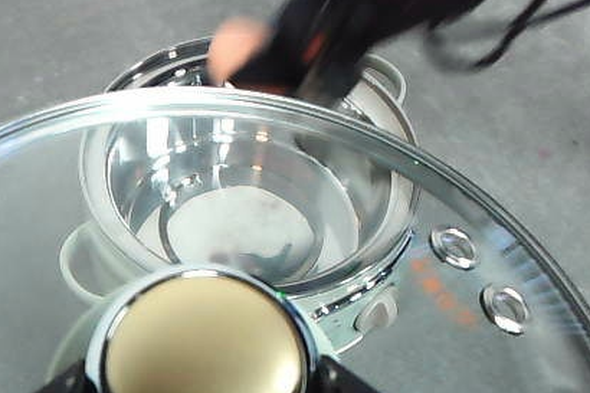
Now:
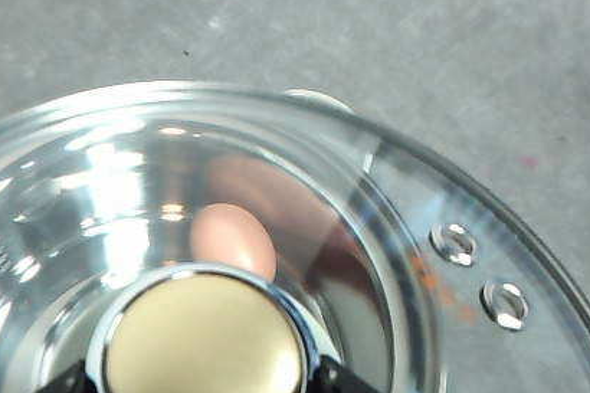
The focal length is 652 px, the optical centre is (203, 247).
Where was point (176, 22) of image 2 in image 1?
hidden
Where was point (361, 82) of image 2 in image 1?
[424, 83]
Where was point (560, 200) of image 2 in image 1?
[563, 183]
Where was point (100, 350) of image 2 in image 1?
moved
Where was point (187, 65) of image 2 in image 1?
hidden
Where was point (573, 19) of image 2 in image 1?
out of view
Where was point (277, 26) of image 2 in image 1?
hidden
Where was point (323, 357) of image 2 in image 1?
on the gripper
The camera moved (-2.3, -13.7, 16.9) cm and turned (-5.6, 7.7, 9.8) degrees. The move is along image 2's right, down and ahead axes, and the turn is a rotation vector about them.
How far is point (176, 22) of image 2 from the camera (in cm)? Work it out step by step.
Match in image 1: hidden, so can't triangulate
Depth by eye ≈ 53.2 cm
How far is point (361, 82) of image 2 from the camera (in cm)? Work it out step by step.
Match in image 1: (424, 83)
Lens distortion: small
Without the rotation = (424, 83) rotated by (5.6, -7.7, -9.8) degrees = (300, -8)
Shift in y = -8 - 82 = -90 px
Pixels from centre = -8 - 247 = -255 px
Depth = (focal length · move down - pixels from centre · move ahead) / shift = (652 · (-13.7) - (-255) · 16.9) / (-90) = (-8932.4 - (-4309.5)) / (-90) = -4622.9 / (-90) = 51.4 cm
